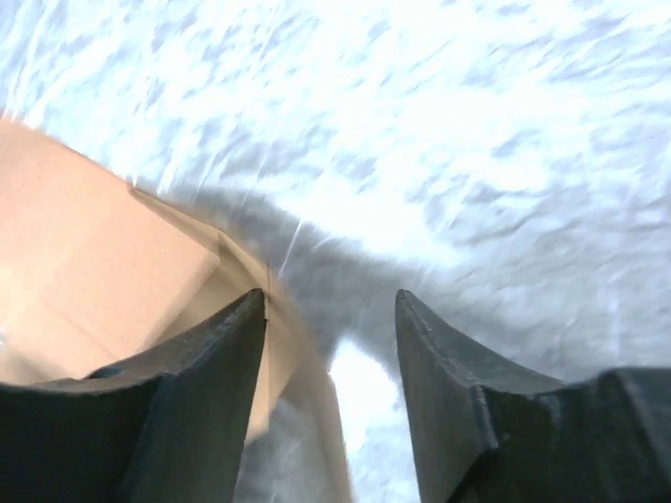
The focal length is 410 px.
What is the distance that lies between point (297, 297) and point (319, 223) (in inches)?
1.67

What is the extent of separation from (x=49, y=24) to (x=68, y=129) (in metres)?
0.093

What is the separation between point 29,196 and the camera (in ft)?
0.485

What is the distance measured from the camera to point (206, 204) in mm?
256

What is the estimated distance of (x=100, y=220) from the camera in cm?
13.5

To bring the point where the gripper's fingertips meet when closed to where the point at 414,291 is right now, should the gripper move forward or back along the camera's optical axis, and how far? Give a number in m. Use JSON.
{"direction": "forward", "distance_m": 0.057}

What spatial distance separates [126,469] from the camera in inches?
2.38

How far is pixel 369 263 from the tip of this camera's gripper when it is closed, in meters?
0.070

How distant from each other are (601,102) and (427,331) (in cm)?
15.1

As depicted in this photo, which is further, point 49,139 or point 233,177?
point 233,177

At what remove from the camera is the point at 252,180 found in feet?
0.804

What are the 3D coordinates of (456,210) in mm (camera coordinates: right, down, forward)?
(55, -19, 201)

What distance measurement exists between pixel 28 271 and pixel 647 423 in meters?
0.163

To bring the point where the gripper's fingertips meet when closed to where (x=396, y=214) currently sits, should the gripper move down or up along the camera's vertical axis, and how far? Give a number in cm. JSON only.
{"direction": "up", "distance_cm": 3.6}

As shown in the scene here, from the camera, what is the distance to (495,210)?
0.195 meters

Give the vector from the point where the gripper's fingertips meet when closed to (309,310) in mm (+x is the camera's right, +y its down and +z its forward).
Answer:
(-13, 15, 76)

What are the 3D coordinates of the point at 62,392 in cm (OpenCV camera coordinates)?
(-3.0, 1.5, 4.3)

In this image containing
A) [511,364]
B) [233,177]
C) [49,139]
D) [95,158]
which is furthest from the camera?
[95,158]

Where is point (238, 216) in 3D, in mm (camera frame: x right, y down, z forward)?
(-63, -20, 247)

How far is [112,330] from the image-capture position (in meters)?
0.128

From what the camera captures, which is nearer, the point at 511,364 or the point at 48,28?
the point at 511,364

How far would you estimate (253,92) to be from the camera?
0.249 metres

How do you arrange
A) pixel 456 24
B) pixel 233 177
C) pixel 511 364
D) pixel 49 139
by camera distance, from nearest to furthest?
1. pixel 511 364
2. pixel 49 139
3. pixel 456 24
4. pixel 233 177

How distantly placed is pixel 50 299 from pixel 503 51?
0.216 meters

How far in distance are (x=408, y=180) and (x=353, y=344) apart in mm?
89

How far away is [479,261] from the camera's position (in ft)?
0.642

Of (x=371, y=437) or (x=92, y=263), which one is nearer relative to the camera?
(x=92, y=263)
